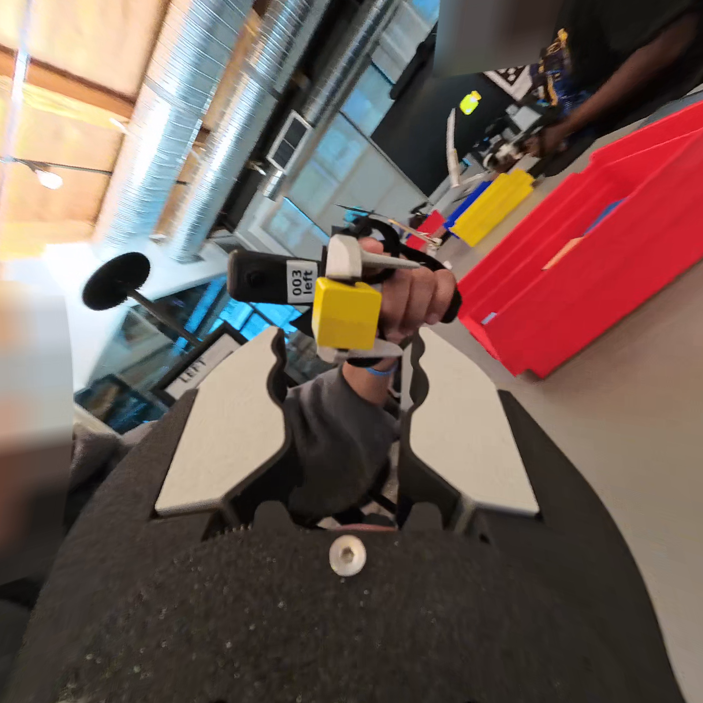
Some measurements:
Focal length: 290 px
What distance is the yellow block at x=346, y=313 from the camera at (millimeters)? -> 145 millimeters
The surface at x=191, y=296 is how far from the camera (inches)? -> 179.3 inches
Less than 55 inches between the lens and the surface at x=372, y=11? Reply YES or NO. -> NO
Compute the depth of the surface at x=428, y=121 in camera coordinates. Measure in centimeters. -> 313.4 centimeters
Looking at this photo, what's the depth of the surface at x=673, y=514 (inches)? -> 7.1 inches
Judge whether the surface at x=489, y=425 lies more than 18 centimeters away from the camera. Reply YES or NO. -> NO
